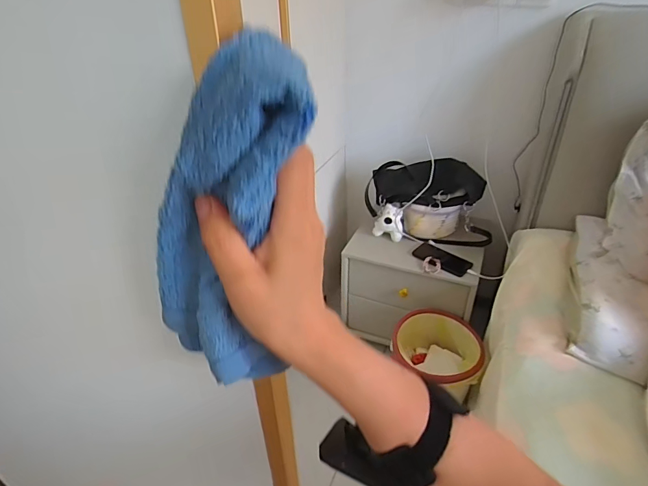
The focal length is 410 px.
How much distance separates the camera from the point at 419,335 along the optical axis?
4.160 ft

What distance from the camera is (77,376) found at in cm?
65.0

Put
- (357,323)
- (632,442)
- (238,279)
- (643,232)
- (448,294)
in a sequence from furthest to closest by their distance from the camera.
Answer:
(357,323) → (448,294) → (643,232) → (632,442) → (238,279)

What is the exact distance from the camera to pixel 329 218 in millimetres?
1523

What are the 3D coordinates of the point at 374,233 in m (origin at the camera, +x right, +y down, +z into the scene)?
(0.166, -0.032, 1.328)

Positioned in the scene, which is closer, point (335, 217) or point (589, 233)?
point (589, 233)

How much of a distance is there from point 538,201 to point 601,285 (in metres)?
0.330

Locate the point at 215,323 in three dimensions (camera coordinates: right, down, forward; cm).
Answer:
(-6.6, 4.9, 25.3)

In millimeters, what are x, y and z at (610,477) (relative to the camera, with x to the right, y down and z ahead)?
(450, 368, 624)

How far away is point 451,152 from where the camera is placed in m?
1.249

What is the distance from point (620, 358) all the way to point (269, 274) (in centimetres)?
82.6

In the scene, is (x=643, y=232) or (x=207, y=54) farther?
(x=643, y=232)

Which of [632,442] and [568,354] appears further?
[568,354]

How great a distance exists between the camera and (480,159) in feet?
3.868

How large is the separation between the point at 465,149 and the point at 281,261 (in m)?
1.115

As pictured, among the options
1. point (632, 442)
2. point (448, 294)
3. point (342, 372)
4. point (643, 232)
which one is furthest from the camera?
point (448, 294)

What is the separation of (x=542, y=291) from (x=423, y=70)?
2.124 feet

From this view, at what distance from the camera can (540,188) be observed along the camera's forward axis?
1.116 meters

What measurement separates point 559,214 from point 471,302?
0.337 metres

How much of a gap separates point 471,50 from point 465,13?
9.3cm

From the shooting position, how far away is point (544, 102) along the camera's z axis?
1.054 m

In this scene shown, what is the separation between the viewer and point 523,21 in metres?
1.028

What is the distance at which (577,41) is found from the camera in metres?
0.962
